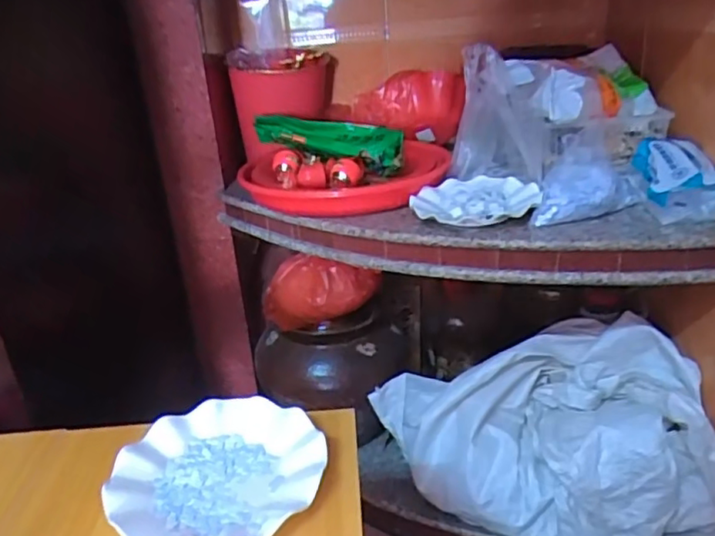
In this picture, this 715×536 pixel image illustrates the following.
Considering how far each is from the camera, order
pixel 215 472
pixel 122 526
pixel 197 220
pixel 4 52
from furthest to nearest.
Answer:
pixel 197 220, pixel 4 52, pixel 215 472, pixel 122 526

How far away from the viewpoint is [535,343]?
1.015 meters

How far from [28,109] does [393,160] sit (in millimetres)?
637

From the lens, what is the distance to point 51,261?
1.216m

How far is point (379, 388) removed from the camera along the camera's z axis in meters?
1.120

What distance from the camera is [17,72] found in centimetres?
100.1

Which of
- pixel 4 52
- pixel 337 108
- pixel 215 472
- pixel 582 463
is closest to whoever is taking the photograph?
pixel 215 472

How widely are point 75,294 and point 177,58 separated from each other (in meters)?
0.544

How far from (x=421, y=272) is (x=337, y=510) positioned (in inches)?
17.10

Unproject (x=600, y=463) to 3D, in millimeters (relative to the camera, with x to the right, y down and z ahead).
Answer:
(344, 277, 858)

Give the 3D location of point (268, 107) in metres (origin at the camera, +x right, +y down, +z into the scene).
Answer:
(-0.179, -0.324, 1.224)

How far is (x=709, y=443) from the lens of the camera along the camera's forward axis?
0.831 metres

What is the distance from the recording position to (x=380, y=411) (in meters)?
1.136

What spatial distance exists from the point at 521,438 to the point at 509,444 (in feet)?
0.199

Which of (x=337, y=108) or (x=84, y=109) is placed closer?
(x=84, y=109)

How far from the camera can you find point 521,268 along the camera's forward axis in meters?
0.810

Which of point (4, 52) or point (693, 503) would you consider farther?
point (4, 52)

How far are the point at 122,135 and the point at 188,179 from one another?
134mm

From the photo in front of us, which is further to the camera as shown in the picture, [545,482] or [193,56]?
[193,56]

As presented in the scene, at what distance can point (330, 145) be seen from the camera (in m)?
1.062

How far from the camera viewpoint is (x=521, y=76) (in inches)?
35.42

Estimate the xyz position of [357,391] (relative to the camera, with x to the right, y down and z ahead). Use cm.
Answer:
(-0.1, 23.1, 113.7)

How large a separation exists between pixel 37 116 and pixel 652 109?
3.317ft
